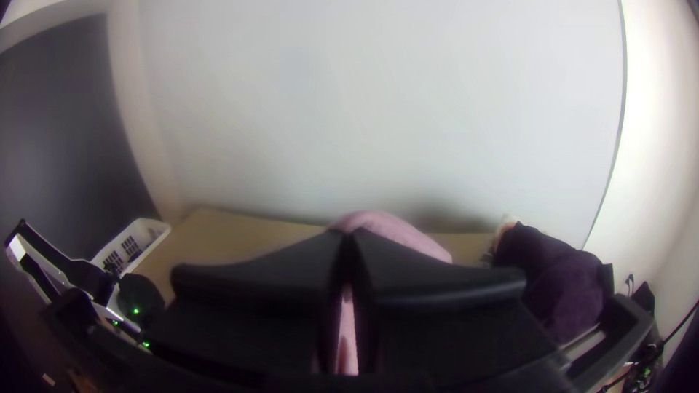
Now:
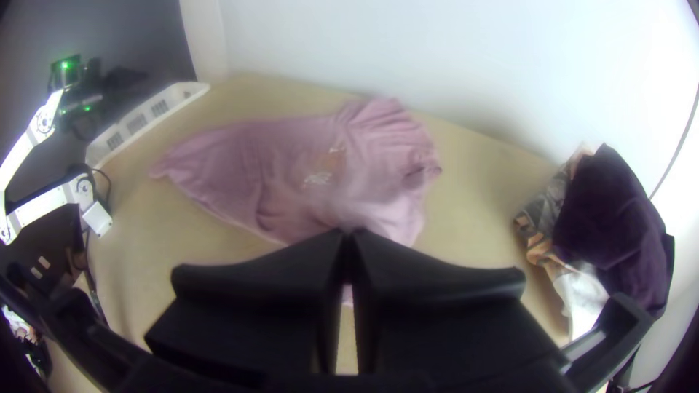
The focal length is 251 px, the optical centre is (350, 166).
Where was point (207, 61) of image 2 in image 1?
[161, 194]
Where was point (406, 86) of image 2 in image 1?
[343, 202]
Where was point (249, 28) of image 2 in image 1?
[193, 163]
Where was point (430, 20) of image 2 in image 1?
[348, 141]
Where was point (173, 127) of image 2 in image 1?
[151, 276]
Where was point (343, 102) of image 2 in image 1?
[291, 235]
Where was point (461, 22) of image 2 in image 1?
[375, 136]
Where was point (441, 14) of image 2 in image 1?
[356, 134]
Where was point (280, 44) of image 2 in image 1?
[225, 179]
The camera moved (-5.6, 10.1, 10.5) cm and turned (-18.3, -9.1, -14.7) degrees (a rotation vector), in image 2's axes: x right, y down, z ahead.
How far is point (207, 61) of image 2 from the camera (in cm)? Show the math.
Match in image 1: (161, 194)
Lens distortion: too large to triangulate
Estimated depth ≈ 125.1 cm
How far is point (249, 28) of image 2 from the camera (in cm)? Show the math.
Match in image 1: (193, 163)
Lens distortion: too large to triangulate
Estimated depth ≈ 88.8 cm
